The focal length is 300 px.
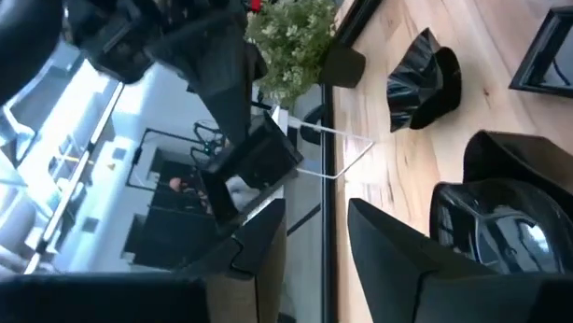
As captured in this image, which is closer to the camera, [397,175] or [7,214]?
[397,175]

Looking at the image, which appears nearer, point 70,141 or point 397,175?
point 397,175

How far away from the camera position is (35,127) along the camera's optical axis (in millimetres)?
2956

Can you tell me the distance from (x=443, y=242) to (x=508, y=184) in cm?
5.2

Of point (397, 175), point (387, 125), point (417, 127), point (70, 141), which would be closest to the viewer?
point (417, 127)

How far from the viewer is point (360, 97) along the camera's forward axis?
53.0cm

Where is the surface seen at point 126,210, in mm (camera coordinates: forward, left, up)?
(3539, 1867, -573)

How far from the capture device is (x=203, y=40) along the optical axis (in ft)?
0.644

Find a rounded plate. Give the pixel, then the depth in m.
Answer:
(499,223), 0.174 m

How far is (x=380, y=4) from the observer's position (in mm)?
543

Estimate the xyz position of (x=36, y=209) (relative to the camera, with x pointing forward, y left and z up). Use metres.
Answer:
(3.084, 2.540, -0.490)

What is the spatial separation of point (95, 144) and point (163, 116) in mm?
830

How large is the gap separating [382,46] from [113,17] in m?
0.420

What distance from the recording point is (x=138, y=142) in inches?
144.51

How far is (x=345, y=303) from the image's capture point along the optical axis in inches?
16.69

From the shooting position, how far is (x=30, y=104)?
297.1 centimetres

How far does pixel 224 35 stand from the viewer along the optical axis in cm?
19.7
